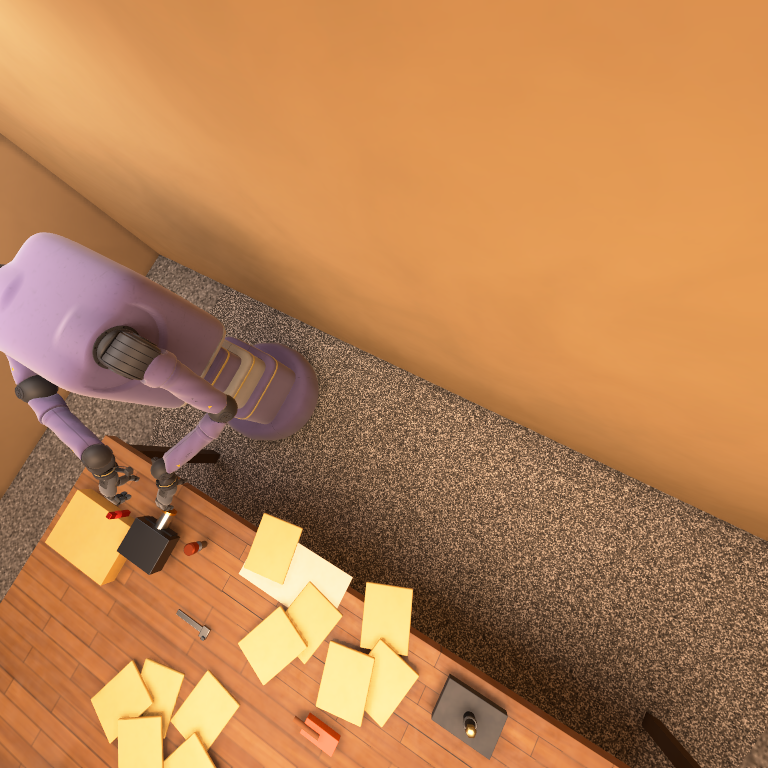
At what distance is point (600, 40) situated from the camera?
0.333 m

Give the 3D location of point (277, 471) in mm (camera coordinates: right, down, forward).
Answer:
(-622, 511, 2142)

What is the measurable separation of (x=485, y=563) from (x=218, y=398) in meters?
1.554

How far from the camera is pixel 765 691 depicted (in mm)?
1622

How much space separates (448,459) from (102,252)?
242.9 cm

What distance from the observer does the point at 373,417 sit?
6.993 feet

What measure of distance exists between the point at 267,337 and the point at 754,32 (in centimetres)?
229.9

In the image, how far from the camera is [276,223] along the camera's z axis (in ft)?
3.535

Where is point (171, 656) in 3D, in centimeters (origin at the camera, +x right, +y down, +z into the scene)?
(-75.1, 96.3, 129.5)

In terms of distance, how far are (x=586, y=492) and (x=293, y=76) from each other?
6.756 ft

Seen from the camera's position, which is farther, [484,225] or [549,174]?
[484,225]

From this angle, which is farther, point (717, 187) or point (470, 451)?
point (470, 451)

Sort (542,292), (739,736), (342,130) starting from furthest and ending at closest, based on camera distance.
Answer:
(739,736) → (542,292) → (342,130)

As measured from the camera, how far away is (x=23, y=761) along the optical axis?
1288mm

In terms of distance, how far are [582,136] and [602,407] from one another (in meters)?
0.958

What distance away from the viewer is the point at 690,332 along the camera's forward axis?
2.094ft

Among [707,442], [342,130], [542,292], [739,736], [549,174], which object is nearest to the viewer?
[549,174]

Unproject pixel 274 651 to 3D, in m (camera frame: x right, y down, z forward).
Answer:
(-0.369, 0.902, 1.236)

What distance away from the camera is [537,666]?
1.759 m

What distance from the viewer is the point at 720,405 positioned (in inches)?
32.02

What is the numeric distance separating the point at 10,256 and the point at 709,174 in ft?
8.940

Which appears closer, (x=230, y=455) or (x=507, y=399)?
(x=507, y=399)

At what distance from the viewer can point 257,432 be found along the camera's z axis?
6.597ft
